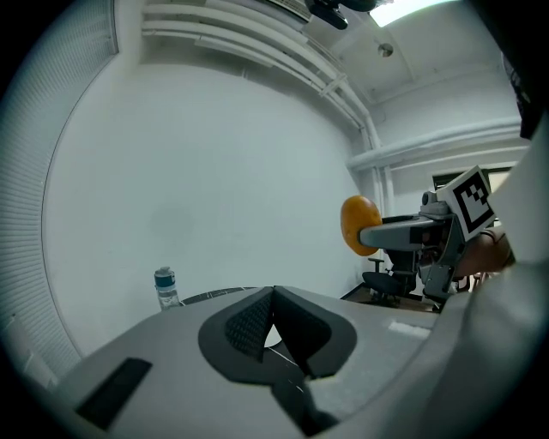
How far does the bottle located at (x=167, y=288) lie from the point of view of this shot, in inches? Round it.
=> 13 inches
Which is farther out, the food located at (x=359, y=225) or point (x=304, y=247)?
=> point (x=304, y=247)
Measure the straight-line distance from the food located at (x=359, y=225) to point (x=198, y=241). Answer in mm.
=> 829 millimetres
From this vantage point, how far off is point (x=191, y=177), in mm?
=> 727 millimetres
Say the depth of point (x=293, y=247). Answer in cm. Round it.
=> 110 centimetres
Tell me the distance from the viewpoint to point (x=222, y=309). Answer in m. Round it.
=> 0.06 metres
